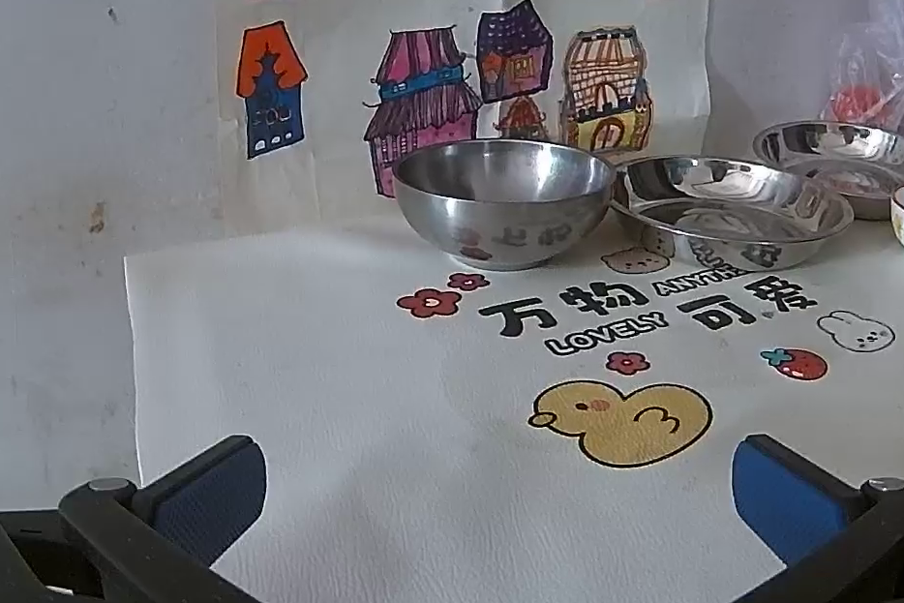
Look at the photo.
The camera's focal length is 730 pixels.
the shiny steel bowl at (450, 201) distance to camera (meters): 0.368
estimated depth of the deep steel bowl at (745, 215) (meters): 0.453
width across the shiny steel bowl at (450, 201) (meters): 0.111
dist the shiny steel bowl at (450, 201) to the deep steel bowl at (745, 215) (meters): 0.204
